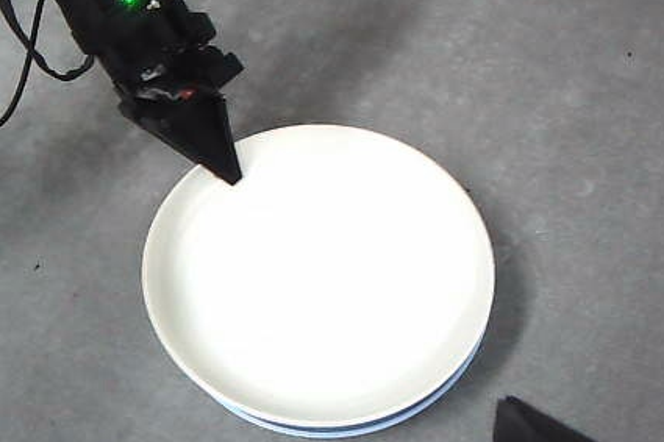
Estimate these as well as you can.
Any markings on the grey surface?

A few small dark specks

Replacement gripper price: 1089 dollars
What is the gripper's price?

1089 dollars

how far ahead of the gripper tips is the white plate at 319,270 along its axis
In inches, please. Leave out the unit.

12.3

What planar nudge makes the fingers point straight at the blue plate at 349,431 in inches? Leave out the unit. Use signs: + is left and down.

[-2.5, 6.5]

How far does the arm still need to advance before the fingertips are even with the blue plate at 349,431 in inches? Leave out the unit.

8.9

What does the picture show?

A black robot gripper reaches over the edge of a round white plate that sits on top of something blue on a grey surface.

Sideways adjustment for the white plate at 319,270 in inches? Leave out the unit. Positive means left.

-2.1

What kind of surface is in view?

It is a plain grey surface with a few small dark specks.

